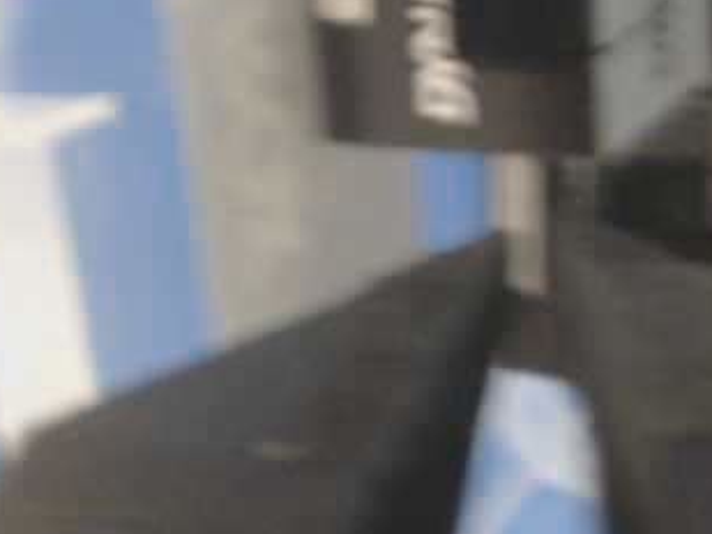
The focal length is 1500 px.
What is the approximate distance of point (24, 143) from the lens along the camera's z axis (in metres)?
0.203

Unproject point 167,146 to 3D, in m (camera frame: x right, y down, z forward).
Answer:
(-0.027, -0.018, 0.220)

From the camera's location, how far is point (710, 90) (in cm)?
26.3

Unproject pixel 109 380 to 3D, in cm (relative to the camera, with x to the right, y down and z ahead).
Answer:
(-3.5, 1.6, 21.8)

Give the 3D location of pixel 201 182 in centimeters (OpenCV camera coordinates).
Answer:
(-2.3, -1.3, 22.7)

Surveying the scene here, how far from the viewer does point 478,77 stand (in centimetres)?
22.2

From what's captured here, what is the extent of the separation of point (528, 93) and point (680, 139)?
61mm

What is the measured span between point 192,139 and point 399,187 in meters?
0.055

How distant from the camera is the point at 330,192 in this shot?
252mm

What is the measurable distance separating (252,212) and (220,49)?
0.088 ft

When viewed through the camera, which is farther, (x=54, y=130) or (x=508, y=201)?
(x=508, y=201)

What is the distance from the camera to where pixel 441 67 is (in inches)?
8.83

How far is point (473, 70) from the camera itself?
22.2 cm

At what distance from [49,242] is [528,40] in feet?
0.240

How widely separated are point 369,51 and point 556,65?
31 millimetres

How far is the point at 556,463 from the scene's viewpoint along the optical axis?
0.341 meters

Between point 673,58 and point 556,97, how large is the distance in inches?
1.36

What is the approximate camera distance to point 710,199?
10.64 inches

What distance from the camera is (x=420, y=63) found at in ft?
0.740
